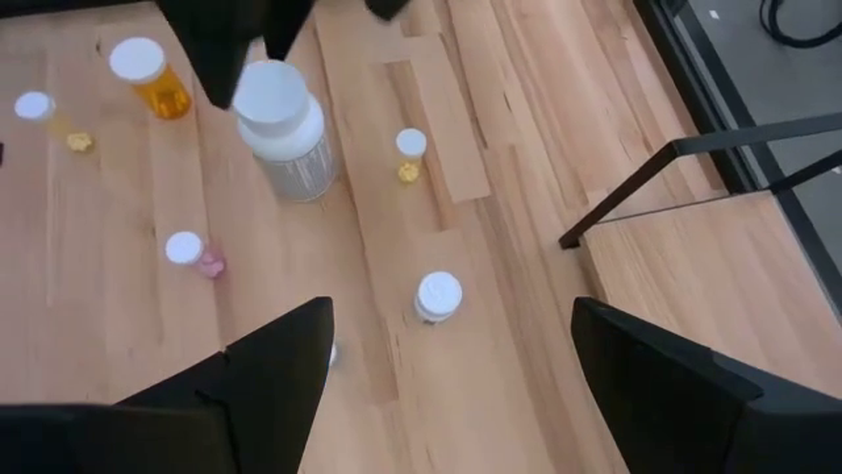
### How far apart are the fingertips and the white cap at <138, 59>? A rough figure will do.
~16 inches

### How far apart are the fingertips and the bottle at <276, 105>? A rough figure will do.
~9 inches

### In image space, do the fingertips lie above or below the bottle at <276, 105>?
below

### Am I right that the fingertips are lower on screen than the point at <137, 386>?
no

